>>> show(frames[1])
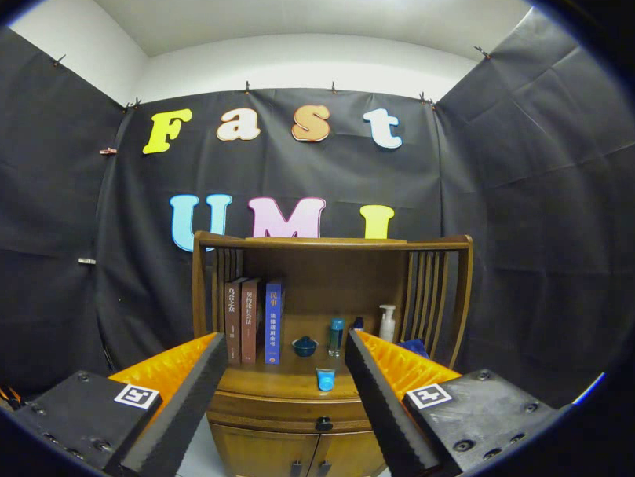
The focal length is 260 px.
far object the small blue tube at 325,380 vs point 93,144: Point 93,144
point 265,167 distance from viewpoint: 1221 millimeters
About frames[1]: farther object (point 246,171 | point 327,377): Point 246,171
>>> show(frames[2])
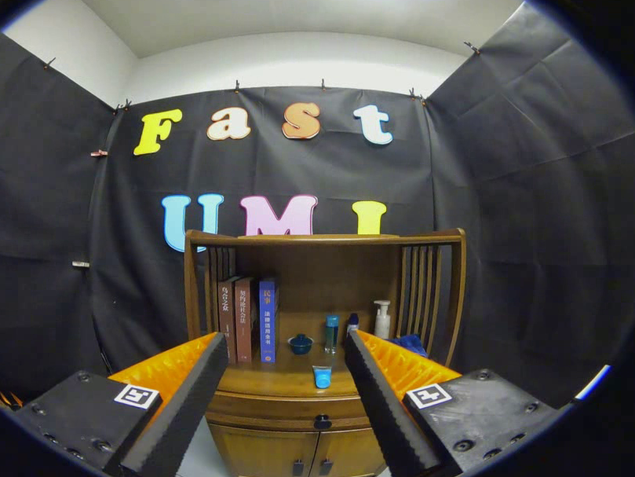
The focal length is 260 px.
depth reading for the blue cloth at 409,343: 589 millimeters
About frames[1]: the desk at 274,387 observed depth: 491 millimeters
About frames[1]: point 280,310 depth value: 628 millimeters
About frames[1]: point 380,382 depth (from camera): 89 millimeters
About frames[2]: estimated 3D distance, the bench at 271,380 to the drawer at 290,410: 117 millimeters
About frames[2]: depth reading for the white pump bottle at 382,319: 694 millimeters
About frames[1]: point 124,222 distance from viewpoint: 1075 millimeters
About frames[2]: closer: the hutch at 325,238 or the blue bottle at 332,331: The hutch
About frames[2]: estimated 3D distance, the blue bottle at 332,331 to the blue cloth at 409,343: 222 millimeters
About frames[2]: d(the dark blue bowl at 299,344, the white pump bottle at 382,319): 247 millimeters
